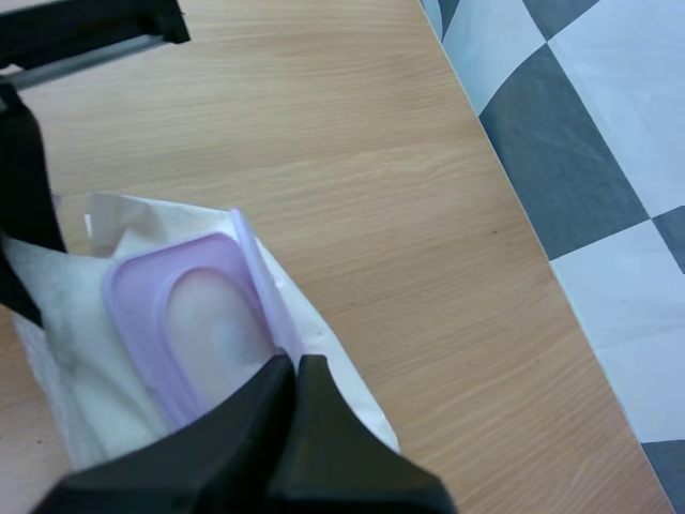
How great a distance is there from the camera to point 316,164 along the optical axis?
11.68 inches

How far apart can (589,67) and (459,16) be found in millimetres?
138

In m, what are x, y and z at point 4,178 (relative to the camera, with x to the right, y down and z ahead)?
(-0.095, -0.023, 0.115)

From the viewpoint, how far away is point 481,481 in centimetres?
26.4

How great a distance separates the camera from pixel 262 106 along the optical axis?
29.7 cm

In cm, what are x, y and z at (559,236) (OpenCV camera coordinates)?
(17.7, -2.1, 34.0)

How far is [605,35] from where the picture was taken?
29.2cm

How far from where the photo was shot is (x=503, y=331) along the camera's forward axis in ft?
1.012

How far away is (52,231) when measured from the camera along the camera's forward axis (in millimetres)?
133

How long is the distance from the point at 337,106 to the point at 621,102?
0.673ft

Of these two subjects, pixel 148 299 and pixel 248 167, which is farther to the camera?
pixel 248 167

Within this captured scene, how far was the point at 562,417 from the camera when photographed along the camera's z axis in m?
0.303

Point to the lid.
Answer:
[198,315]

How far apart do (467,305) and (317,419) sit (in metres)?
0.246

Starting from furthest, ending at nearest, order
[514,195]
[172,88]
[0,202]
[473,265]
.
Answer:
[514,195] → [473,265] → [172,88] → [0,202]

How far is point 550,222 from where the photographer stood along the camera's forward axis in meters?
0.344

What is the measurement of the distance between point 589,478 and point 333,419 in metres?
0.307

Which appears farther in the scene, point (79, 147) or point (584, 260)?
point (584, 260)
